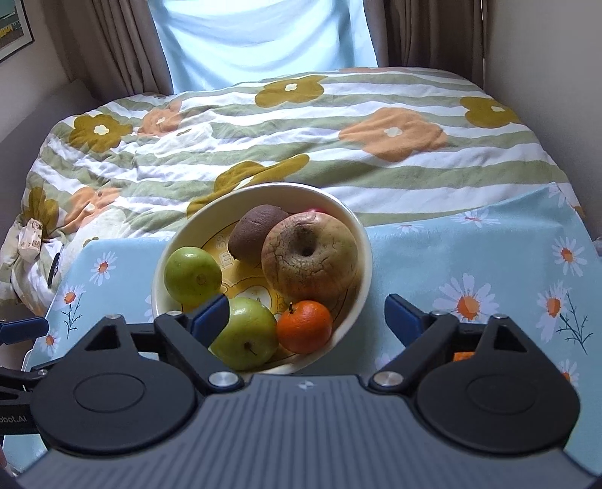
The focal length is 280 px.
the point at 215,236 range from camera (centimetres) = 29.9
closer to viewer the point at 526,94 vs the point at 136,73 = point at 526,94
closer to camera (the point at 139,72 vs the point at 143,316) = point at 143,316
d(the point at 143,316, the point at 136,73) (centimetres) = 152.8
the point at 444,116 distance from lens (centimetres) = 73.0
